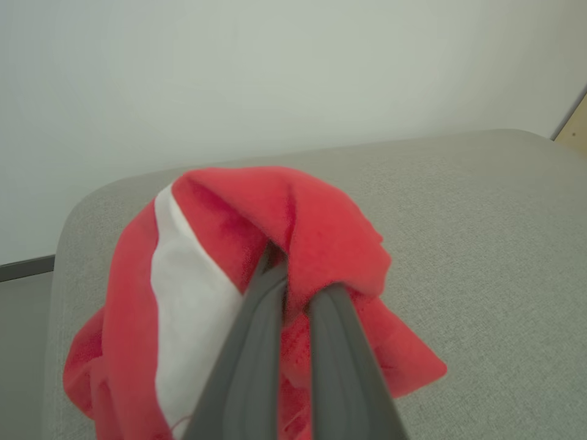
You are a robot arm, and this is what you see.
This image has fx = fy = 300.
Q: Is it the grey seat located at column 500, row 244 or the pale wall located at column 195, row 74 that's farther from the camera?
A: pale wall
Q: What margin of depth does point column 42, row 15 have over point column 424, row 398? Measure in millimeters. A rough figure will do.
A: 195
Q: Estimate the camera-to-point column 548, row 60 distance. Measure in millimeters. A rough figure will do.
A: 848
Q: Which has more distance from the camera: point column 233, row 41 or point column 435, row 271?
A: point column 233, row 41
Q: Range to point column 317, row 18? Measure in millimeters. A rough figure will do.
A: 564
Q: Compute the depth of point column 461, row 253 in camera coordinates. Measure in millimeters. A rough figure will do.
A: 363
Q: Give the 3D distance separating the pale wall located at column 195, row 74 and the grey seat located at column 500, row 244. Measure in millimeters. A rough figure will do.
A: 540
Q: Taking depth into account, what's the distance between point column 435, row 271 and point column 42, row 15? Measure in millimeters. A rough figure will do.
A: 621
